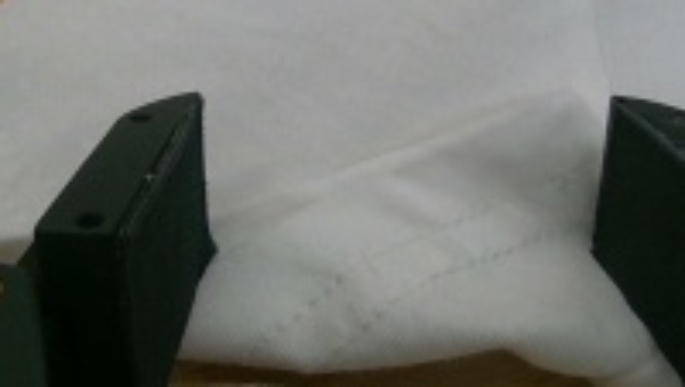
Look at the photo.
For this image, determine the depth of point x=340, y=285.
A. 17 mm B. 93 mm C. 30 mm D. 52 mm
B
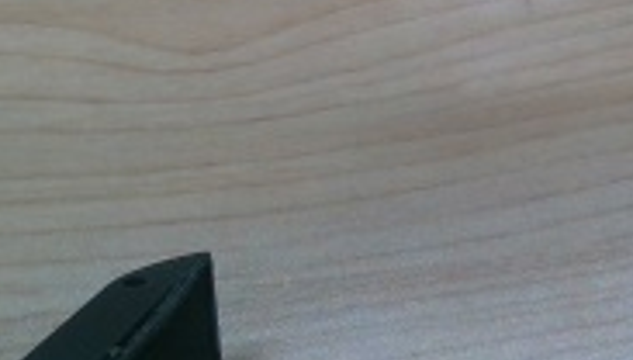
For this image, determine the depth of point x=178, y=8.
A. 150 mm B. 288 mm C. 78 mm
A
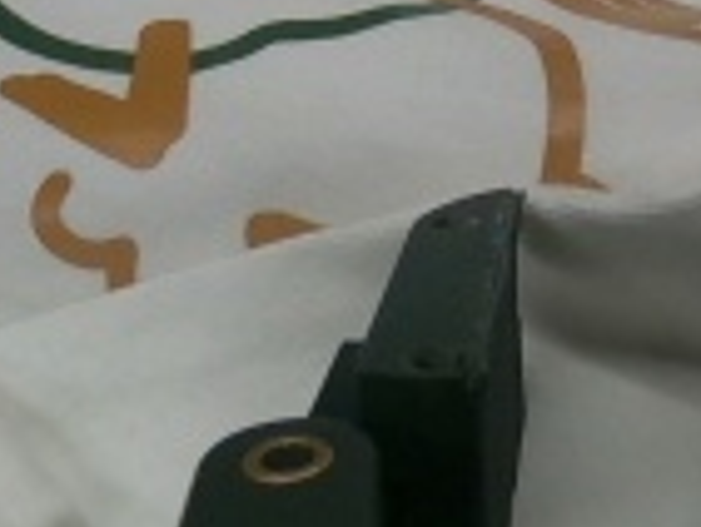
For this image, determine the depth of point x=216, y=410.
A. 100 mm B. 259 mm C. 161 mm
A
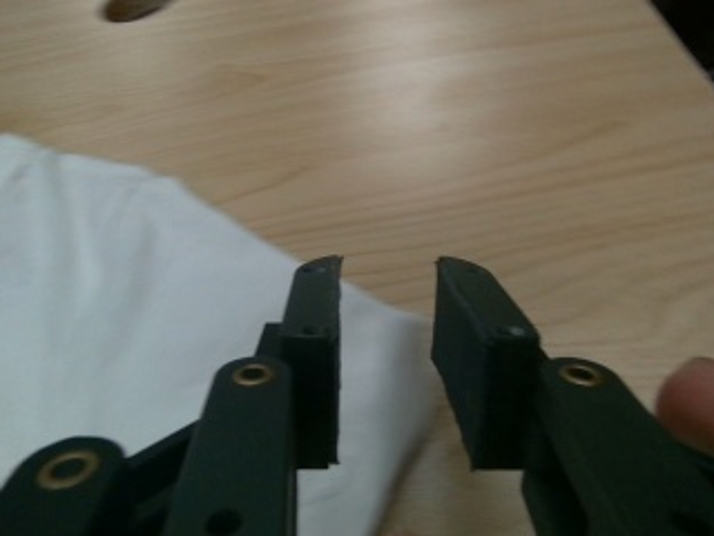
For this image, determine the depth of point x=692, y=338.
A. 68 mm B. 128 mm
B
